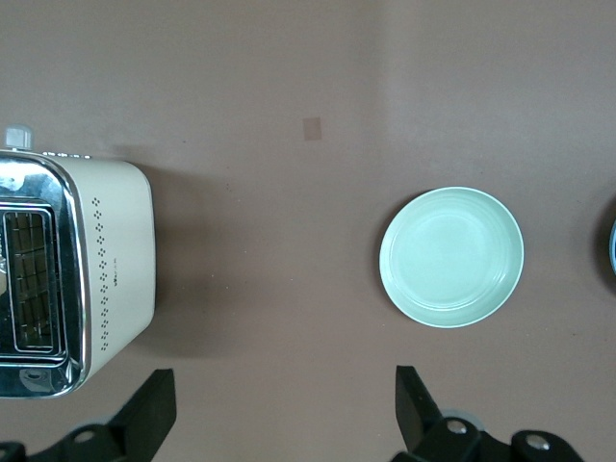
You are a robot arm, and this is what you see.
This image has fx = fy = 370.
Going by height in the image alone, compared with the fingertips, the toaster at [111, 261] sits higher.
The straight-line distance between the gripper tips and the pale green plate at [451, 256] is 42.0 cm.
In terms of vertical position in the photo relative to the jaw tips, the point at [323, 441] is further down.
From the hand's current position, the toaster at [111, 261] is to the left.
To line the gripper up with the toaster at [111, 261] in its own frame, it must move 1.3 cm up.
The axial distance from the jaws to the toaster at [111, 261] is 24.1 cm.
